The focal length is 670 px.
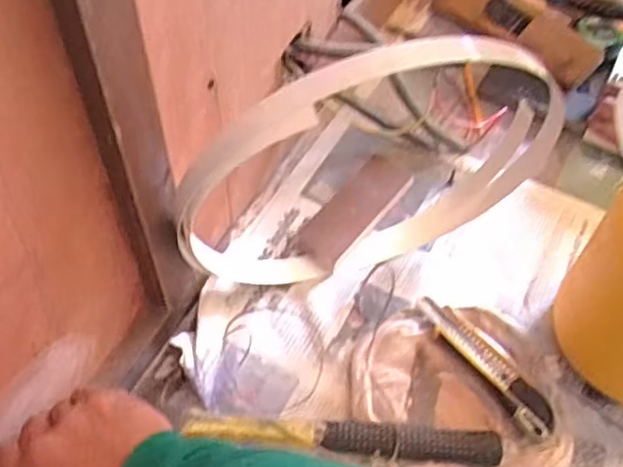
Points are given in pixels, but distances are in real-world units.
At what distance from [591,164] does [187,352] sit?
0.490m

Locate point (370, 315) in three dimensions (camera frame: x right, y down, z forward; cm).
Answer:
(5.6, 7.7, 63.1)

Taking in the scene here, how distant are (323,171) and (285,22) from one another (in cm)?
17.4

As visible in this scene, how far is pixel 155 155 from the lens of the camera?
18.06 inches

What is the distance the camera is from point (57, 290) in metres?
0.453

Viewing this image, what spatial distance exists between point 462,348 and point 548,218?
210 mm

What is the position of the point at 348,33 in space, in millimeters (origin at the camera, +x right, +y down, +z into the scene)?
(40, -217, 723)

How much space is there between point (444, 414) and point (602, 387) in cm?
13.9

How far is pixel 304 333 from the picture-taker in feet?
2.021

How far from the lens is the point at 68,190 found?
0.418 metres

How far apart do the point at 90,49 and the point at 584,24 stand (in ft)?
2.228

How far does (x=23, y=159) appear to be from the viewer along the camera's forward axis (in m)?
0.372

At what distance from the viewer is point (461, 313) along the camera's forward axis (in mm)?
598

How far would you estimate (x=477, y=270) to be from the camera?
65.4 centimetres

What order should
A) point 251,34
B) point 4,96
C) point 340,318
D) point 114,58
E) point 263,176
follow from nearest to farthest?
point 4,96 < point 114,58 < point 251,34 < point 340,318 < point 263,176

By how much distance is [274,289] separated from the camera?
0.640m

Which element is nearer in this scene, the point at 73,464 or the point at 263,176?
the point at 73,464

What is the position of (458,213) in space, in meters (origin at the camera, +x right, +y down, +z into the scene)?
(0.147, -0.020, 0.667)

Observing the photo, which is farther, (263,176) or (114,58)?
(263,176)

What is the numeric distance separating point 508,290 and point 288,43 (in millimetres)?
318

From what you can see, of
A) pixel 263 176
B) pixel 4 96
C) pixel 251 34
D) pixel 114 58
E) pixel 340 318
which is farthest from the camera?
pixel 263 176

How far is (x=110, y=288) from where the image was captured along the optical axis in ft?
1.699

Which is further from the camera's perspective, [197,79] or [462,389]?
[462,389]
